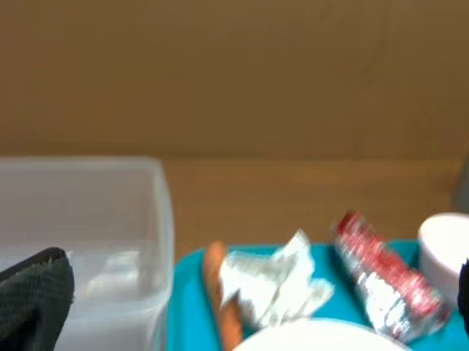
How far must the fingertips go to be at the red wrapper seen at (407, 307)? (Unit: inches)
12.0 inches
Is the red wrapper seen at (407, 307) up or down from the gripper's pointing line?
Down
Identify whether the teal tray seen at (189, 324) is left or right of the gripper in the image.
Left
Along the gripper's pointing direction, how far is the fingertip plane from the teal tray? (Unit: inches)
6.3 inches
